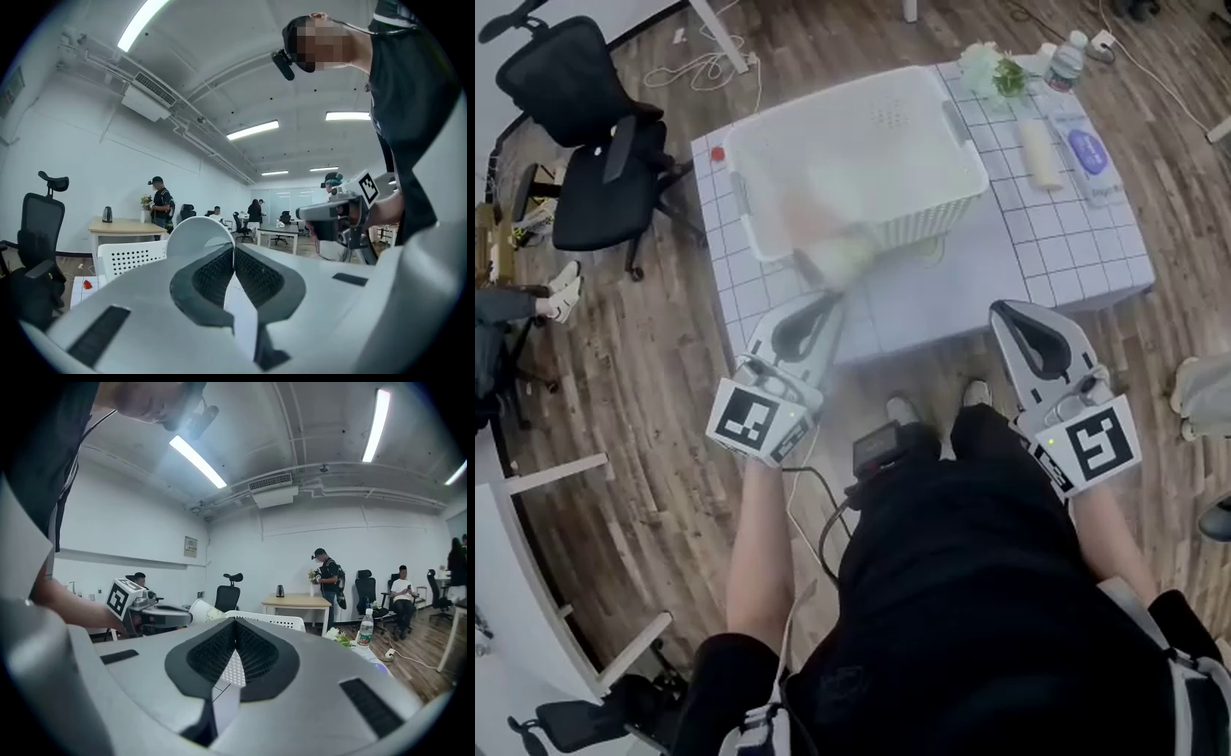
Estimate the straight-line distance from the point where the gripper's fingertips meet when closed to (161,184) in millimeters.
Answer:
2247

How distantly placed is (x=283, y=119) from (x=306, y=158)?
8.685 ft

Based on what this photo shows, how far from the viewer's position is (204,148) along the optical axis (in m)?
3.005

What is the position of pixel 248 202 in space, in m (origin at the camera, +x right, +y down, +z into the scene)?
(0.951, 0.804, 6.486)

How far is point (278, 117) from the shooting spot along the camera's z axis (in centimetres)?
274.2

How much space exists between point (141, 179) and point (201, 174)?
1.838m

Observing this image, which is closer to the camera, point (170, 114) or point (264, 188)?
point (170, 114)

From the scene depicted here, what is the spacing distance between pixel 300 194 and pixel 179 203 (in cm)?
531.0

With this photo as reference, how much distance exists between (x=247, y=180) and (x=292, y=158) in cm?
257.4

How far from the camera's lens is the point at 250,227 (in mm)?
4115

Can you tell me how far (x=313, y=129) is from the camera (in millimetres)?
2907

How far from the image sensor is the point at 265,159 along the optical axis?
5321 millimetres

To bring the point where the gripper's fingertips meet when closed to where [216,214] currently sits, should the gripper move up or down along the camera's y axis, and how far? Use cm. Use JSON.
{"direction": "down", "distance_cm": 76.5}

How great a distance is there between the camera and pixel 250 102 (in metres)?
2.334

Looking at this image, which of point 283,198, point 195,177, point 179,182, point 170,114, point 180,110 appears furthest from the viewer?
point 283,198

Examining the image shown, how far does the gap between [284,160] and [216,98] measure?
13.121 feet

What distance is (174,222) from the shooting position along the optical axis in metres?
2.537

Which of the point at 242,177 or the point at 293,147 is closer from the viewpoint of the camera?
the point at 293,147

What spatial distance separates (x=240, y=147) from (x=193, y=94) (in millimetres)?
2721

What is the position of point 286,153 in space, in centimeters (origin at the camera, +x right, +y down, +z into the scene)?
(243.0, -163.3, 456.2)

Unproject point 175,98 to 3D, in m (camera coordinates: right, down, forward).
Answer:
(-1.090, -1.745, 1.623)

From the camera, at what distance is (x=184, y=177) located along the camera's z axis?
2.896m

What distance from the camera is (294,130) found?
3131 millimetres

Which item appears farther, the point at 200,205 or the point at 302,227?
the point at 302,227

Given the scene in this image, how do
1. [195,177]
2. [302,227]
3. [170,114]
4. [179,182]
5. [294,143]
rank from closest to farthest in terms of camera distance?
[170,114] → [179,182] → [195,177] → [294,143] → [302,227]

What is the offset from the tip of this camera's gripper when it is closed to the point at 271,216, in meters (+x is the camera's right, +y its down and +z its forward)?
(1.984, 1.361, 5.331)

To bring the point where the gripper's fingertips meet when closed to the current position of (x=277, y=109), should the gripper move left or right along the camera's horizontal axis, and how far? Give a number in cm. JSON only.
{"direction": "right", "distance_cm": 120.0}
